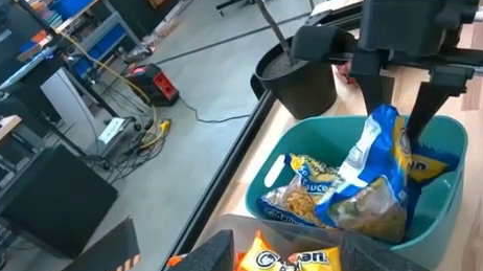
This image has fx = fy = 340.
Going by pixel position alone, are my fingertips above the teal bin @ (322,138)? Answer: no
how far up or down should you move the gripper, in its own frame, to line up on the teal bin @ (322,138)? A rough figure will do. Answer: down by 3 centimetres
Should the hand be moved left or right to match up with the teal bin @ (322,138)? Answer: right
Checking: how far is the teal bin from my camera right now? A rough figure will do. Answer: 42 centimetres
